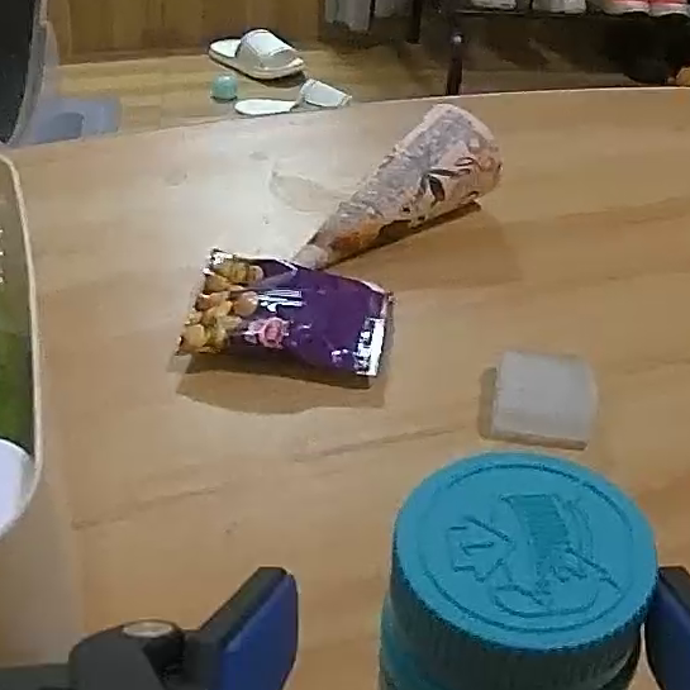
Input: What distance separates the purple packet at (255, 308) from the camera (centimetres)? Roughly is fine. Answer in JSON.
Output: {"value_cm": 32}
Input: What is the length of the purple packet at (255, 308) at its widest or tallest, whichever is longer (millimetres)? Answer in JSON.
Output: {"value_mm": 70}
